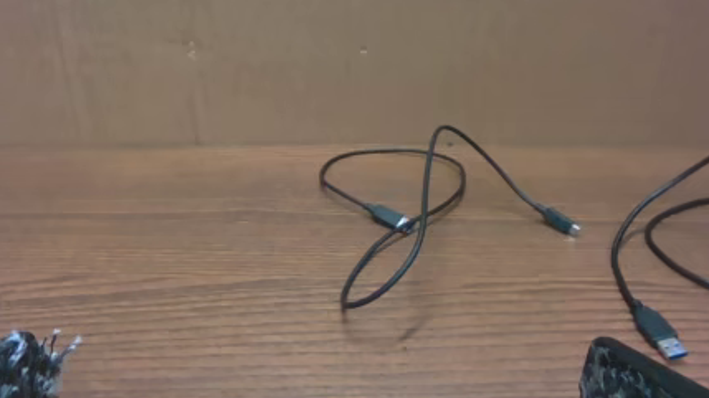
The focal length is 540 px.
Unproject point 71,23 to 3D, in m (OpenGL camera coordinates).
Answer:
(-0.315, 0.195, -0.566)

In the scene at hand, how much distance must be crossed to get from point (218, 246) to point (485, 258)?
0.716ft

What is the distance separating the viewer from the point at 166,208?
0.503 meters

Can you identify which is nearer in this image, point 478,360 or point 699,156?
point 478,360

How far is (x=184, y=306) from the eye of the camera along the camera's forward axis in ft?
1.259

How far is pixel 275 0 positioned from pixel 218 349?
1.225 ft

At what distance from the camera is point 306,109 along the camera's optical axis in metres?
0.617

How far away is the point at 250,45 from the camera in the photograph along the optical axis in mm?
581

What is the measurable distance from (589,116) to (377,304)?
384 millimetres

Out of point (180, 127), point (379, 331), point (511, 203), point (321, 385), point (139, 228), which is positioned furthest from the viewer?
point (180, 127)

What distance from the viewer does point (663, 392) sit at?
0.259 ft

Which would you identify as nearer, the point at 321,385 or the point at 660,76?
the point at 321,385

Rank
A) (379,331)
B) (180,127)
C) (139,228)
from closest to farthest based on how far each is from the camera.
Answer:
(379,331) → (139,228) → (180,127)

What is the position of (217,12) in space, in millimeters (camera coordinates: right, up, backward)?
(-149, 203, -563)

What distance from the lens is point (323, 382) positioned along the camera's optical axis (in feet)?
1.073

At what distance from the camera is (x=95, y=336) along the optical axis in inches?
14.00

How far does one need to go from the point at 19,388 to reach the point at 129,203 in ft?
1.512

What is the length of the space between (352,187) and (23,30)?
411 millimetres

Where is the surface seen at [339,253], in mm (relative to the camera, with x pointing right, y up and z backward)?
(-13, -44, -443)

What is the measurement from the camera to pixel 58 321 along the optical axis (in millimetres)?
367

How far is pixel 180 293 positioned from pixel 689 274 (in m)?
0.381

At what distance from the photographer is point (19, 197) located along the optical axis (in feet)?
1.709
